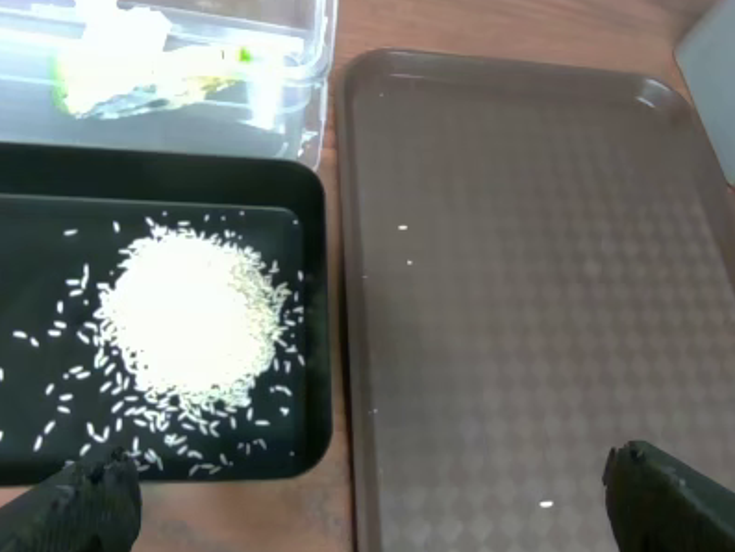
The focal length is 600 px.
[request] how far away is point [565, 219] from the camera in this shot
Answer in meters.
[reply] 0.430 metres
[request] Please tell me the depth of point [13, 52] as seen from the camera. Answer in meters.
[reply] 0.321 metres
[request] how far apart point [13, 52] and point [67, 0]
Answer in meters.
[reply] 0.122 metres
